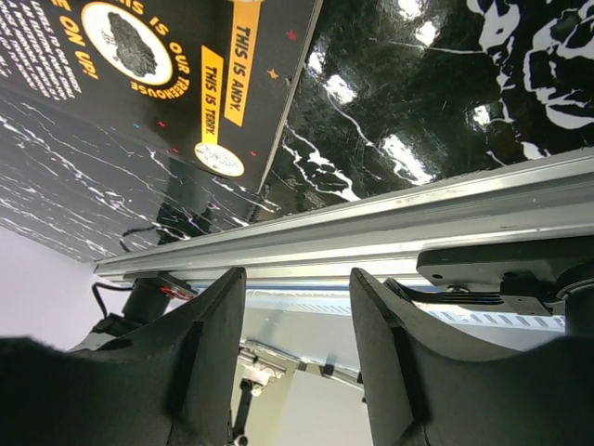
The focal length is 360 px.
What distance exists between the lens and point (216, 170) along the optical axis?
17.2 cm

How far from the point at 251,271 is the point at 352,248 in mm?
160

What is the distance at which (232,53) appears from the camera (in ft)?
0.35

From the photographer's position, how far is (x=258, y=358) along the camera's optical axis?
1.53 m

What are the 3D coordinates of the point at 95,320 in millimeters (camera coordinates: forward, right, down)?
(821, -469, 212)

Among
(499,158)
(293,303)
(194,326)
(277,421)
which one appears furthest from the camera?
(277,421)

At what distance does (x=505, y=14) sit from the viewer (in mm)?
90

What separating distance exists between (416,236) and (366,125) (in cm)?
8.7

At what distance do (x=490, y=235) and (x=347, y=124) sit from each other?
9.3 centimetres

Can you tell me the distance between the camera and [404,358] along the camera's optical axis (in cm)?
7.2

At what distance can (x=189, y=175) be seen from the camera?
0.745 ft

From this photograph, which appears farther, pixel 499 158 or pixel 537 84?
pixel 499 158

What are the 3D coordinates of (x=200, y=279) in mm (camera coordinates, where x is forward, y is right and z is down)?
(493, -137, 71)

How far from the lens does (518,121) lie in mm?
116

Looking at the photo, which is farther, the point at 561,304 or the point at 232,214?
the point at 232,214

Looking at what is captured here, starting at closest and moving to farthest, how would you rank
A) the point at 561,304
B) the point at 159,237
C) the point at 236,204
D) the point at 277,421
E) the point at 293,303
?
the point at 561,304 < the point at 236,204 < the point at 159,237 < the point at 293,303 < the point at 277,421

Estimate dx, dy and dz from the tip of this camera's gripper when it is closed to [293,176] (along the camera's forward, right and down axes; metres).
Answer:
(0.039, -0.002, -0.046)

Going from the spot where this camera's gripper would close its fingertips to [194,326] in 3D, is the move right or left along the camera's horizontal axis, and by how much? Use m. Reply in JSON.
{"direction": "left", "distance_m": 0.023}

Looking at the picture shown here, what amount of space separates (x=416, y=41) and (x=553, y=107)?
0.151 feet

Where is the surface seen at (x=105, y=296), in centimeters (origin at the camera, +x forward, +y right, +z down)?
(83.0, -44.9, 16.1)

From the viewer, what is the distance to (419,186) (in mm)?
162

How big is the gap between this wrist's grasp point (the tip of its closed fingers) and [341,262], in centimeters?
12.4

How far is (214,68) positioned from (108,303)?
0.86m

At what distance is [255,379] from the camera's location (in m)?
1.53

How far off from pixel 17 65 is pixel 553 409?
0.20m

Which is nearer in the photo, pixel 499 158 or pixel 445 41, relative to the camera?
pixel 445 41

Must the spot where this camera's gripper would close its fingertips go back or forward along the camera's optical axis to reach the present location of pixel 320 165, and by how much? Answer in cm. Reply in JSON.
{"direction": "forward", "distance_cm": 2.3}
